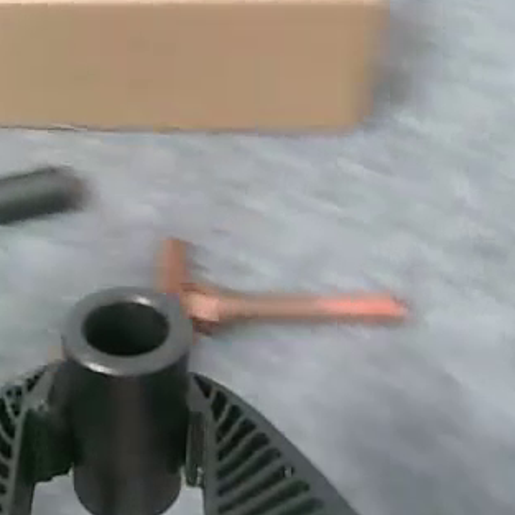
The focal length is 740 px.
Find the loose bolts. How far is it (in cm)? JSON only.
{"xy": [285, 308], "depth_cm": 25.7}
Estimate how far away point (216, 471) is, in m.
0.105
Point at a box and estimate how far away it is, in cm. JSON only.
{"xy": [119, 51], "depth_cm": 27.9}
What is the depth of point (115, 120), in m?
0.313
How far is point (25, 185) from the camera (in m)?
0.287
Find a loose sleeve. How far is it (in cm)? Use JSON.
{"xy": [32, 196], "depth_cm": 28.6}
